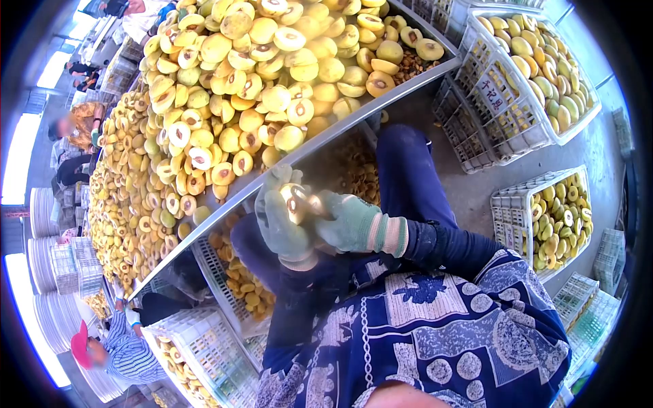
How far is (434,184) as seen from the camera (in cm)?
36.1

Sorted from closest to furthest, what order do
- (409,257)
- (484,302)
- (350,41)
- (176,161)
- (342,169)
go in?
(484,302), (409,257), (350,41), (176,161), (342,169)

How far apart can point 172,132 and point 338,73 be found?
408mm

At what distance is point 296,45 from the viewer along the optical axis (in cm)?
31.4

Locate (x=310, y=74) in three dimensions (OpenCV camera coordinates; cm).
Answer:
(-1.9, -26.1, 36.8)

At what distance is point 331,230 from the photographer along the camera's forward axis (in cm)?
27.2

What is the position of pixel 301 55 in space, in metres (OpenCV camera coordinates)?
(-0.036, -0.286, 0.333)

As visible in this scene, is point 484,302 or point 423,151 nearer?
point 484,302

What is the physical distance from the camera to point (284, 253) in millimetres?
290

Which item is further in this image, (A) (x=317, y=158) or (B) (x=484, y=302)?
(A) (x=317, y=158)

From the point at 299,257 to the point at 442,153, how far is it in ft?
2.52

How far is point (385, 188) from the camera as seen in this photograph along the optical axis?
41.4 centimetres

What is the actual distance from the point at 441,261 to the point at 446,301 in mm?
65

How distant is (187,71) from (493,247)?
25.91 inches

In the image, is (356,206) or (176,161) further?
(176,161)

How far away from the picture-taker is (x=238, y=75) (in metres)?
0.34

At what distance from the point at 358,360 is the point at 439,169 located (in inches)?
31.91

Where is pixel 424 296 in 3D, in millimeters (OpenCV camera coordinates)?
(135, 123, 227)

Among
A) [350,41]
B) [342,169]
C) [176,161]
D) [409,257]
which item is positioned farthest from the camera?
[342,169]

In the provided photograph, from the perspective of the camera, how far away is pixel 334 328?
24.6cm

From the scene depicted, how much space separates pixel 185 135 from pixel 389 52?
514mm

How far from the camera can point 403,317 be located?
0.691 feet

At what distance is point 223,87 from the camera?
0.38 m
